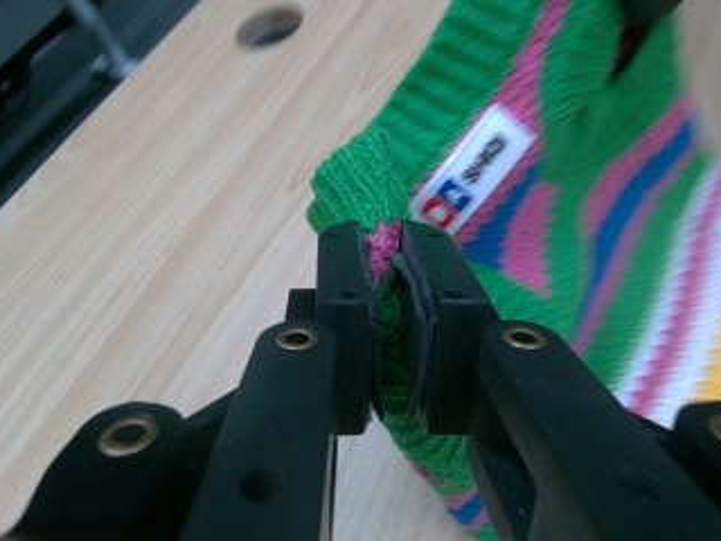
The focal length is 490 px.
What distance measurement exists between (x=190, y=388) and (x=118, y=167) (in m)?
0.162

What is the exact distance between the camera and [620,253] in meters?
0.185

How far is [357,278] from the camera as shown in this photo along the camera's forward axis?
0.282ft

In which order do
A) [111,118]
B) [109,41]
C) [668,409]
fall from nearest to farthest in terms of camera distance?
[668,409], [111,118], [109,41]

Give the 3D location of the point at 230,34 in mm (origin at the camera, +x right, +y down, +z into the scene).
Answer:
(-92, -167, 341)

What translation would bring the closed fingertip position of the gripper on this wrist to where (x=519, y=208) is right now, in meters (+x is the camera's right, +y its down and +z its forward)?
(0.037, -0.024, 0.024)

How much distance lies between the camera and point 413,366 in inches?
3.51

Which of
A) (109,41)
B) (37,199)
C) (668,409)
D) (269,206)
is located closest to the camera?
(668,409)

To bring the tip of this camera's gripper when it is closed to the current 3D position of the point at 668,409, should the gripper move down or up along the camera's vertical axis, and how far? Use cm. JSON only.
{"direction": "down", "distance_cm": 3.7}

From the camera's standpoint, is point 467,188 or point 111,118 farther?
point 111,118

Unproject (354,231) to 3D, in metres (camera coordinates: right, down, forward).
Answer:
(-0.001, -0.008, 0.103)

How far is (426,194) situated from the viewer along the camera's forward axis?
0.115 metres

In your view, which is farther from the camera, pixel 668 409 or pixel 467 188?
pixel 668 409

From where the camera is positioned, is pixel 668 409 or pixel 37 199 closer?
pixel 668 409

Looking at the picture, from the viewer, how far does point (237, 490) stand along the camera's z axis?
0.162ft

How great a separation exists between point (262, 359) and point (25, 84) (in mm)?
1706

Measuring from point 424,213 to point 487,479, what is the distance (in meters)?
0.062

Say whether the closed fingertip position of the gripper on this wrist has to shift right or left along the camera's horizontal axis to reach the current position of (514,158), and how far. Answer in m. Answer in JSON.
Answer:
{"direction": "right", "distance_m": 0.031}

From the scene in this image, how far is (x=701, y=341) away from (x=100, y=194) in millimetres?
299

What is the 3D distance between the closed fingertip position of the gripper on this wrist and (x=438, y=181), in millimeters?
30

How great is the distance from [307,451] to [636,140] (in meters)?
0.192

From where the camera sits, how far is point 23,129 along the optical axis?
56.75 inches

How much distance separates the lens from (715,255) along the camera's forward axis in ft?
0.590

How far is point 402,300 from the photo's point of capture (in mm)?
97

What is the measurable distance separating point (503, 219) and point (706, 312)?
0.093 m

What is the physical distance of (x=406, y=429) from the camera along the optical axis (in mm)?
96

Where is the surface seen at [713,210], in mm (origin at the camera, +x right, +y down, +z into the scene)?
(134, -23, 189)
